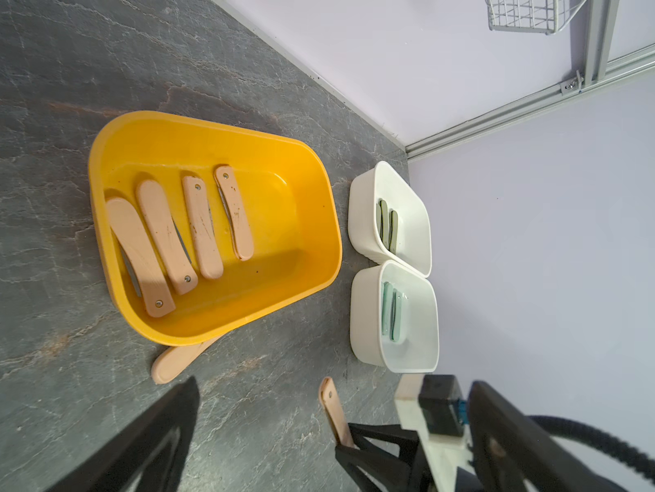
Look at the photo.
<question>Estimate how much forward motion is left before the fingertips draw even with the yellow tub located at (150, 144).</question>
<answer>7.0 in</answer>
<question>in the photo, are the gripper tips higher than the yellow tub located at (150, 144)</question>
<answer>No</answer>
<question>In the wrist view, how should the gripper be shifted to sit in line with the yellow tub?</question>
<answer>Left by 5.7 in, then up by 2.1 in</answer>
